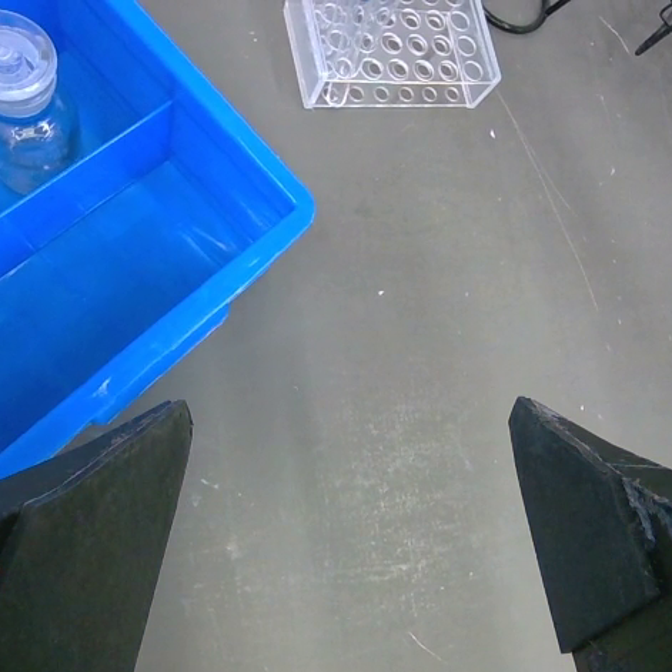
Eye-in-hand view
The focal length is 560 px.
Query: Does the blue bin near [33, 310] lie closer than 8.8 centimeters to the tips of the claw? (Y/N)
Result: N
